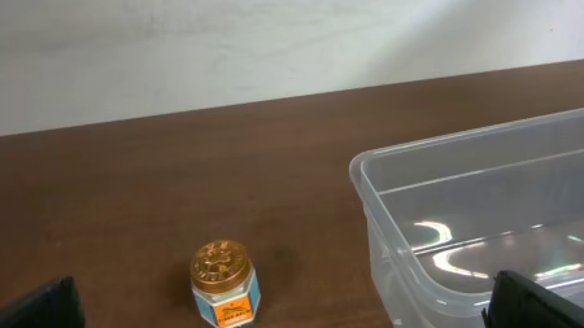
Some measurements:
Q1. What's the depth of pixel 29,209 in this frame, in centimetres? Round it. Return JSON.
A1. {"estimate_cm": 45}

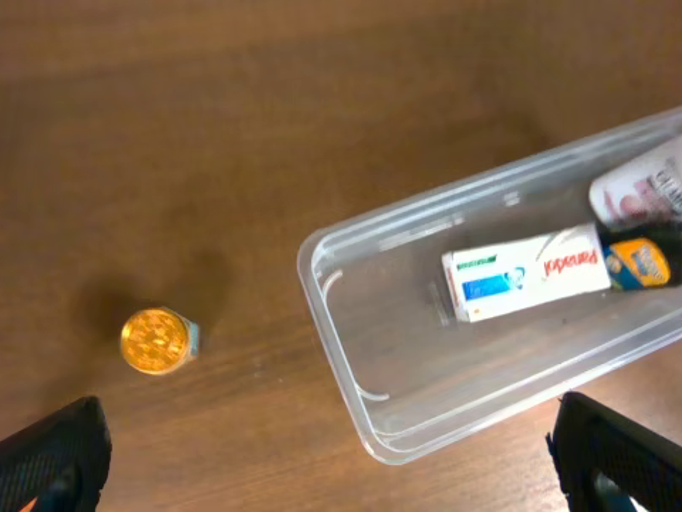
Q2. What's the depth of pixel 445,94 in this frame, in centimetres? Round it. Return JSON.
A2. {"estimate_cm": 40}

